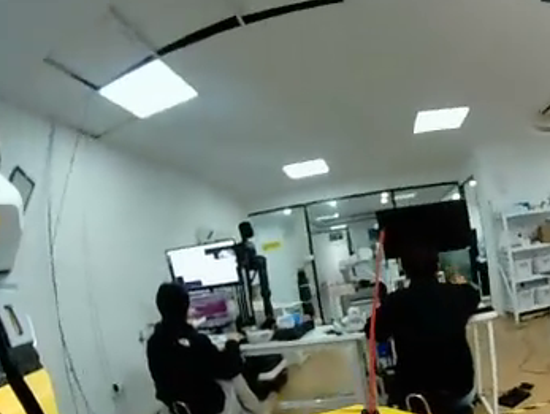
Of pixel (384, 221) and pixel (335, 102), the one sitting further away is pixel (335, 102).
Looking through the camera, pixel (284, 62) is about 2.36m away.
The estimated distance from pixel (427, 24) to pixel (419, 13) is 0.14m.
From pixel (384, 221) to pixel (284, 62) it is 1.39m.
The distance from pixel (335, 102) to pixel (500, 329) is 3.29m.
